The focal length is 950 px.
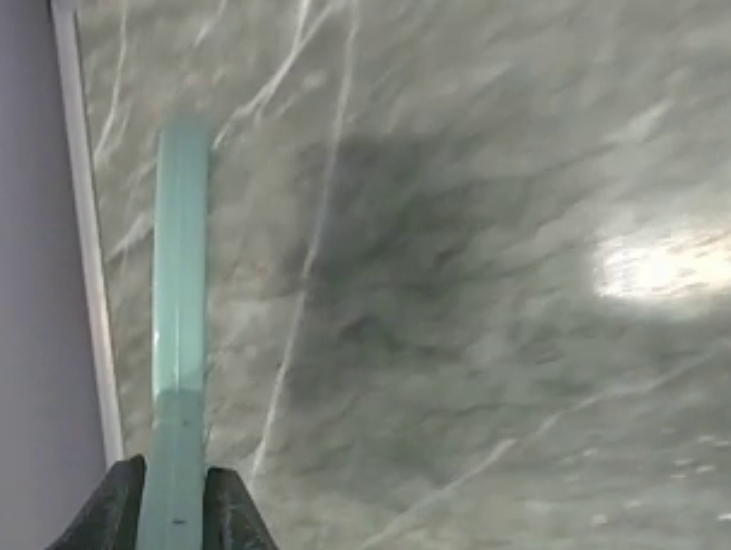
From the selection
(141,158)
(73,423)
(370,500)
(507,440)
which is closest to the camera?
(507,440)

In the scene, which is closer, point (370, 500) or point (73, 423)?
point (370, 500)

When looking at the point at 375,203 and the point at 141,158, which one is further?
the point at 141,158

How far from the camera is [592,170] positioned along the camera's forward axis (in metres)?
0.290

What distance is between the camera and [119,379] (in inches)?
14.81

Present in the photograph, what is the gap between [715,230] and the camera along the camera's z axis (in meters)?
0.277

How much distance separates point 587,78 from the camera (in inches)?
11.45

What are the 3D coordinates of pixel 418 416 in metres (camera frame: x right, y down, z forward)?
(0.017, 0.047, 0.316)

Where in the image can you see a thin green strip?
(182, 268)

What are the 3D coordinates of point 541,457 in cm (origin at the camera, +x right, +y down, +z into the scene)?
(5.4, 5.7, 29.9)

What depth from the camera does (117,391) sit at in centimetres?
37.7

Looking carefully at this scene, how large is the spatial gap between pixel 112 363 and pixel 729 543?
0.766ft

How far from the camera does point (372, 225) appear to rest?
0.321 meters

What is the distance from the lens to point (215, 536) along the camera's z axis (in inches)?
4.01

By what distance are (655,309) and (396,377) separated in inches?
3.28

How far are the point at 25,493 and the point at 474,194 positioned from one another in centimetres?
22.2

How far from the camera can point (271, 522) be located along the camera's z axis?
343 millimetres

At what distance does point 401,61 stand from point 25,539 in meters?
0.242
